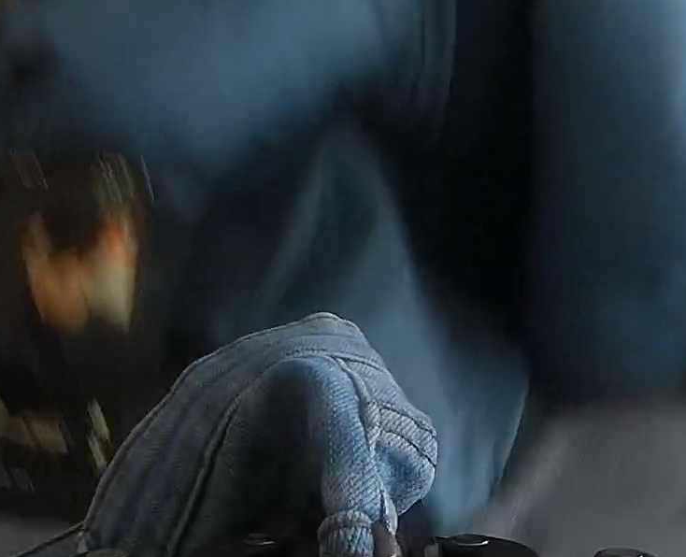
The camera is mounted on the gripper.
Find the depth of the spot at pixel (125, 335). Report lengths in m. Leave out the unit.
0.230
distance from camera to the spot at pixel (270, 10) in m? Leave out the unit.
0.233
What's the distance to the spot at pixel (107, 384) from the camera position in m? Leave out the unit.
0.227
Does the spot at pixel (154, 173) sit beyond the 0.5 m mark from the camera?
no
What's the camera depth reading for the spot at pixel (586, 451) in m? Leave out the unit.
0.297
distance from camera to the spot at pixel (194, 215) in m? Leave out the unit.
0.248
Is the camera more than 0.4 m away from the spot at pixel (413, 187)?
no
